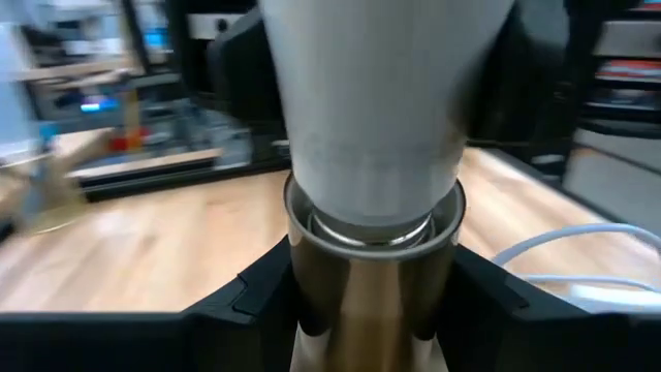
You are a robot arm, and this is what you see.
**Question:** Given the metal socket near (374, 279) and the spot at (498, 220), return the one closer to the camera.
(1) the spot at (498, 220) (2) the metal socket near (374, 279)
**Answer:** (2)

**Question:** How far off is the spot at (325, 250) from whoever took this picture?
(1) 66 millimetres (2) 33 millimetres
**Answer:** (1)

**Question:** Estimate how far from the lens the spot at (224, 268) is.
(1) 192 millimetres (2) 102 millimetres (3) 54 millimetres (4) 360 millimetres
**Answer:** (4)

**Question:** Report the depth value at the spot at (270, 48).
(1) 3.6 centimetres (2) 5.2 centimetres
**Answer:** (2)

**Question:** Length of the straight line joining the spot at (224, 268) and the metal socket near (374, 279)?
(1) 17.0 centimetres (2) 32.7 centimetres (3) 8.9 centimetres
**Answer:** (2)

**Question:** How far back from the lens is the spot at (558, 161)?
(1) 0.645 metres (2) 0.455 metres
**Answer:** (1)

